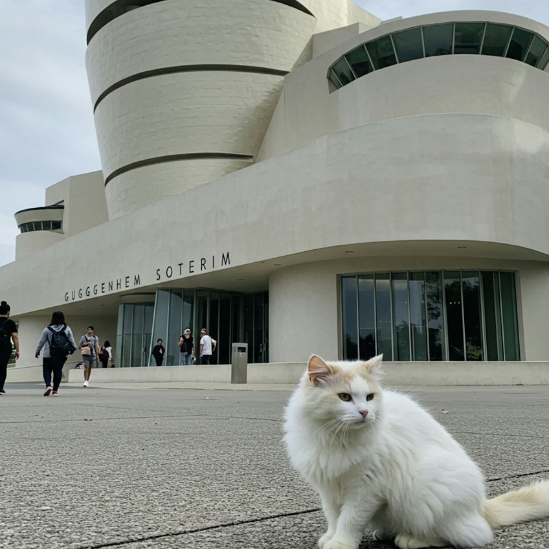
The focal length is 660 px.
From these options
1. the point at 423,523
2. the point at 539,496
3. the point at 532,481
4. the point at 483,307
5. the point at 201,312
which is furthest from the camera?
the point at 201,312

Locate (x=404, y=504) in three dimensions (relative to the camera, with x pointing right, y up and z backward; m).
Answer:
(0.41, -0.72, -2.06)

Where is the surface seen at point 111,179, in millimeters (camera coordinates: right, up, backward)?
(-10017, 5880, -40344)

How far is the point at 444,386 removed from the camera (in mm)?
21095

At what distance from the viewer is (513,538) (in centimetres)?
217

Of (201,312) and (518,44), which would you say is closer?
(518,44)

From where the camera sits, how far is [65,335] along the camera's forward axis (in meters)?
14.2

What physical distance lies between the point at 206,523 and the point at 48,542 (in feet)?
1.89

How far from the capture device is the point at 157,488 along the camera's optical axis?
324 cm

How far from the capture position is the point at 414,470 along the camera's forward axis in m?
2.10

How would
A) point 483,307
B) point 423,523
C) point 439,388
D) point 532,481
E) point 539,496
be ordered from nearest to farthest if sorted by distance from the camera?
1. point 423,523
2. point 539,496
3. point 532,481
4. point 439,388
5. point 483,307

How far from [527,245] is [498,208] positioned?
5.79ft

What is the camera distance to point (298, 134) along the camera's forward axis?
3173 centimetres

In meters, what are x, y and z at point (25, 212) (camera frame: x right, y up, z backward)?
(-22.12, 5.56, -58.44)

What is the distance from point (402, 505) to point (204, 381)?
25229mm

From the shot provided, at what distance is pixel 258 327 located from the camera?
34.6m

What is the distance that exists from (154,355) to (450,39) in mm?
19924

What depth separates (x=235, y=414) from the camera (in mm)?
8822

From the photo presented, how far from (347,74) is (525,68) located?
7674mm

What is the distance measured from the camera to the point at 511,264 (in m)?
25.8

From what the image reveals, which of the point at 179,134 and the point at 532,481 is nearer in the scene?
the point at 532,481

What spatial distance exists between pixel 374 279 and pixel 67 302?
22591 millimetres

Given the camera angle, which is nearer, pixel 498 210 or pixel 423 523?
pixel 423 523
